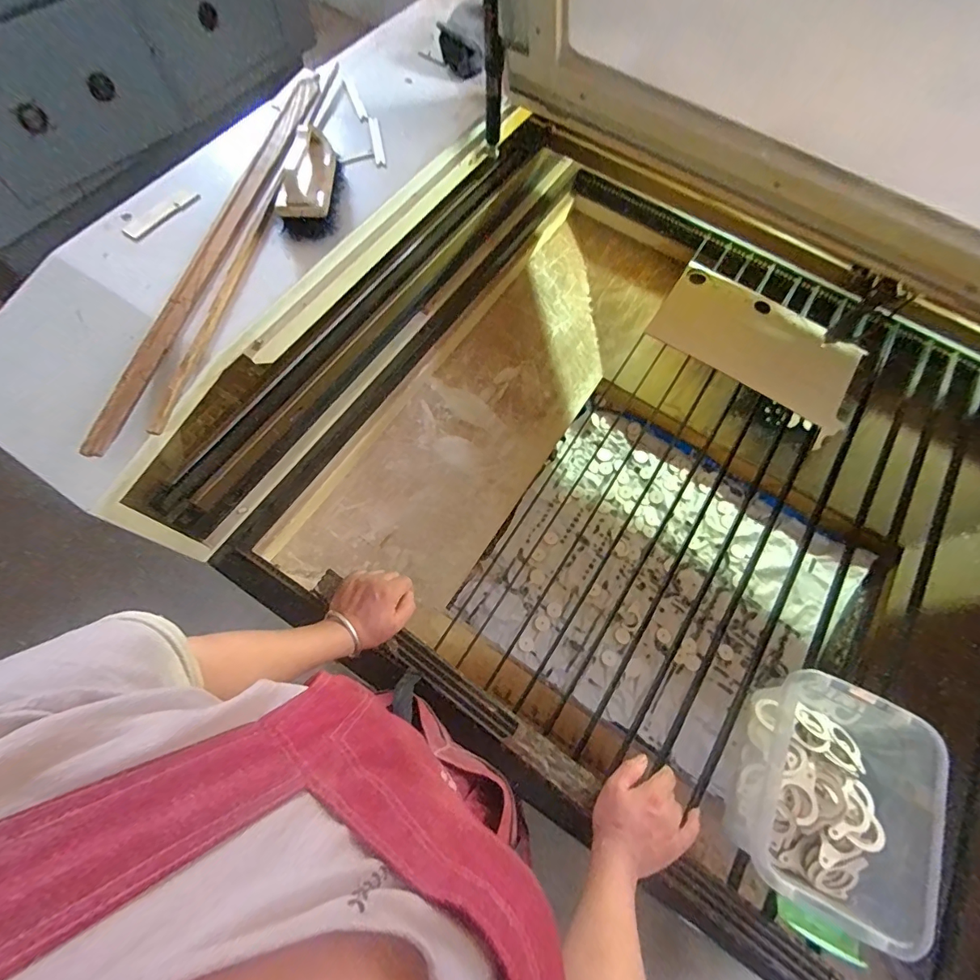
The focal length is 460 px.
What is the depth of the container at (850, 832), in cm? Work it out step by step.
Opposite edges: (843, 679), (845, 932)
Actual size: about 29.8 cm
Size in pixels = sqrt((845 - 843)^2 + (932 - 679)^2) = 253 px
Depth = focal length * actual size / size in pixels = 460 * 29.8 / 253 = 54.2 cm
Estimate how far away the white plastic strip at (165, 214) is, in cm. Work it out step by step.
Opposite edges: (128, 239), (197, 193)
Actual size: about 9.3 cm
Size in pixels = sqrt((197 - 128)^2 + (239 - 193)^2) = 83 px
Depth = focal length * actual size / size in pixels = 460 * 9.3 / 83 = 51.5 cm
